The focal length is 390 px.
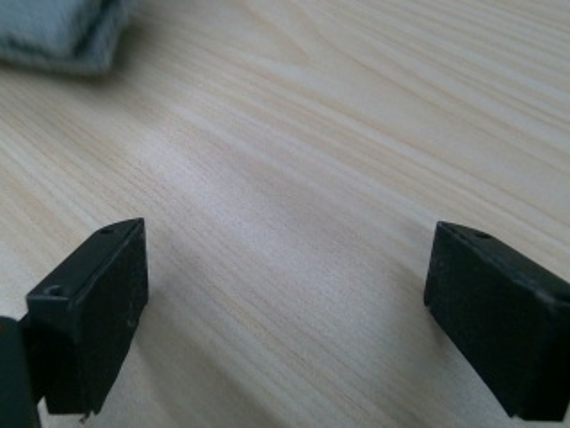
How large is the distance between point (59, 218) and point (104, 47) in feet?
0.208

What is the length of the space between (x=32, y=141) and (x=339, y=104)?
108mm

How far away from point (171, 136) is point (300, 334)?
0.252 feet

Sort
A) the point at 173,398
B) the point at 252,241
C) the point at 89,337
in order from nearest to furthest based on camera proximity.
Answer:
the point at 89,337 < the point at 173,398 < the point at 252,241

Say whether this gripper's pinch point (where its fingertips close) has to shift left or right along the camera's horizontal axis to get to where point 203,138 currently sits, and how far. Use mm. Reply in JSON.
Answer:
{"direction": "left", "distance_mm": 26}

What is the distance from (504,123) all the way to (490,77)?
23mm

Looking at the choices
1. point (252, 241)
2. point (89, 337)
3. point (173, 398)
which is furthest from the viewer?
point (252, 241)

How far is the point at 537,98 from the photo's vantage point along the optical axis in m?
0.150

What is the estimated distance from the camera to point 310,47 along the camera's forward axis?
0.156 m

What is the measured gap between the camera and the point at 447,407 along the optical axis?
96mm

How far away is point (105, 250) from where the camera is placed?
2.74 inches

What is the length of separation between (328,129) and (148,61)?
2.96 inches

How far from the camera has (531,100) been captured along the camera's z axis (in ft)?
0.490

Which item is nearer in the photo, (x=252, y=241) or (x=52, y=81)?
(x=252, y=241)

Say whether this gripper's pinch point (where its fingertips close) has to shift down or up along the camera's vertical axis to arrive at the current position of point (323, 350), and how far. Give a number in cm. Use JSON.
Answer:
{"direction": "down", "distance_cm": 2.6}

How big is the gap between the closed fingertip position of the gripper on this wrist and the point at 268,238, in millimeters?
4

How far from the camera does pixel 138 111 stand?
13.4cm

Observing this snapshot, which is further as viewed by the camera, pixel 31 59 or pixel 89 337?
pixel 31 59

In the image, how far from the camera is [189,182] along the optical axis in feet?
0.396

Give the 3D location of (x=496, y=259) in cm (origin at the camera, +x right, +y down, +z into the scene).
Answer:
(3.9, 0.9, 7.7)

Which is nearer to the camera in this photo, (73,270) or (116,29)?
(73,270)

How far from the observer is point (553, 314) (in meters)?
0.064

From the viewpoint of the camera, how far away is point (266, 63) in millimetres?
150

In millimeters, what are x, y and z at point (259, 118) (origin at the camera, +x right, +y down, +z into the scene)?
(-9, -33, 136)

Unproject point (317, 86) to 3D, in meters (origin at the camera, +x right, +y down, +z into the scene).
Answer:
(0.012, -0.047, 0.146)

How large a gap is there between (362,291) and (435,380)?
0.027m

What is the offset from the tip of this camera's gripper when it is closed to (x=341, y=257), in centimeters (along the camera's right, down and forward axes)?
(1.8, 0.4, 0.0)
